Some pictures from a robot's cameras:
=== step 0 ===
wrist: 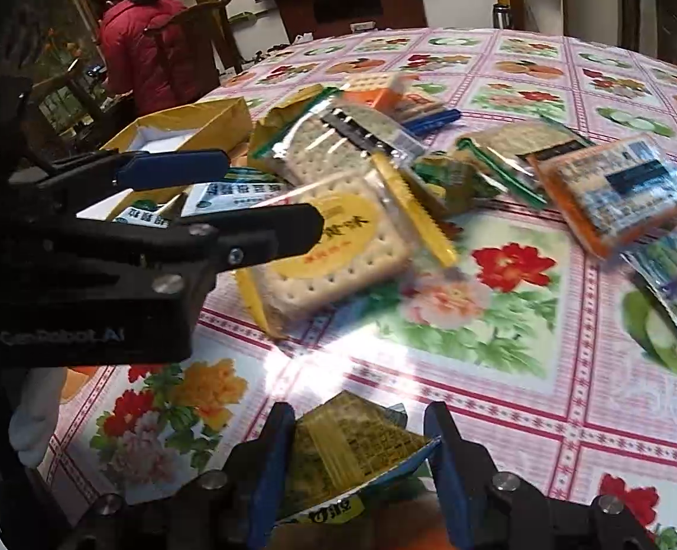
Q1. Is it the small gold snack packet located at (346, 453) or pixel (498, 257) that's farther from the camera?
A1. pixel (498, 257)

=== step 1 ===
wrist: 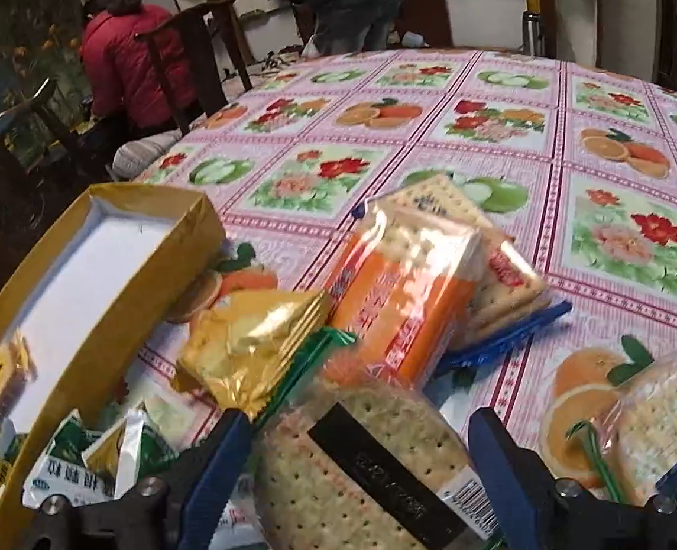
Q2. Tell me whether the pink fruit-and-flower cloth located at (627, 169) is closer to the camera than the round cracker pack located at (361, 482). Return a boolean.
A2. false

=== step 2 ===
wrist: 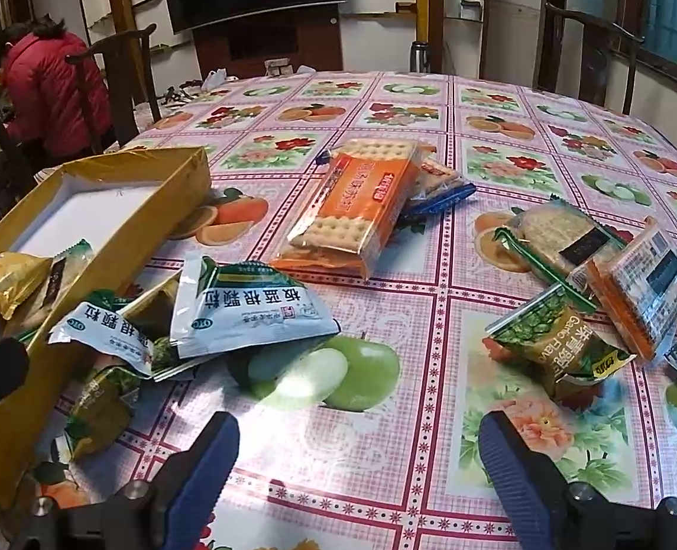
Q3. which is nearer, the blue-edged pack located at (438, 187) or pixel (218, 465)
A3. pixel (218, 465)

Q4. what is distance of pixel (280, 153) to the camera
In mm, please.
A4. 348 mm

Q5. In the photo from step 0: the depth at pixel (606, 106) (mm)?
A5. 260 mm

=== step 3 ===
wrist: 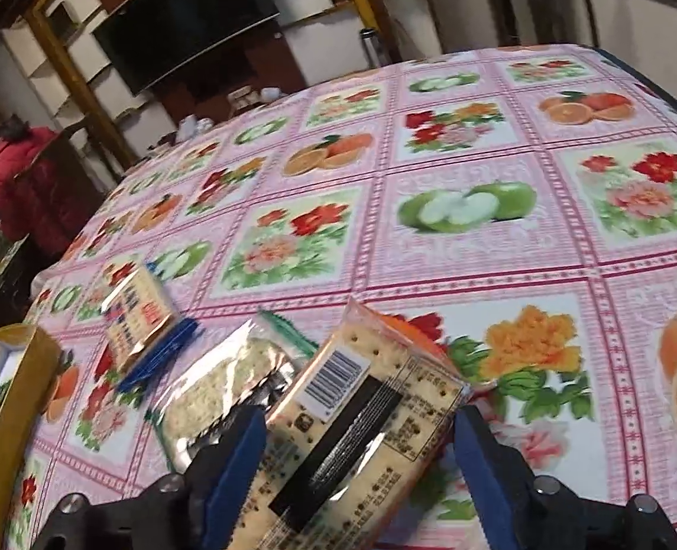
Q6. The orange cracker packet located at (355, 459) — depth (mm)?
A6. 103 mm

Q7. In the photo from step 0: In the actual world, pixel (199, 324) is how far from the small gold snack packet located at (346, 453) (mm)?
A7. 128 mm

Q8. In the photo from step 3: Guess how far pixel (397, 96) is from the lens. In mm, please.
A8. 371 mm

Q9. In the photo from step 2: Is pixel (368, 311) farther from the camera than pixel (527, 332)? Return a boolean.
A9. true

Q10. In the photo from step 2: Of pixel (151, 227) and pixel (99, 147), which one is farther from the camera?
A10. pixel (99, 147)

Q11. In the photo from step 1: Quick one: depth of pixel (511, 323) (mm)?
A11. 135 mm

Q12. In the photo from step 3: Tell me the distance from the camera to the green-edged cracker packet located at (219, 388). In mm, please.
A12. 145 mm

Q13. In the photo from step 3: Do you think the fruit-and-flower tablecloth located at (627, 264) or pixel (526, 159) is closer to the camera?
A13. the fruit-and-flower tablecloth located at (627, 264)

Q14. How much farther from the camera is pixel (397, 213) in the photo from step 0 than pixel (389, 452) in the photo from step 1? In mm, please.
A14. 82 mm

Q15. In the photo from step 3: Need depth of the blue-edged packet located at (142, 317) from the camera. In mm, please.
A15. 218 mm

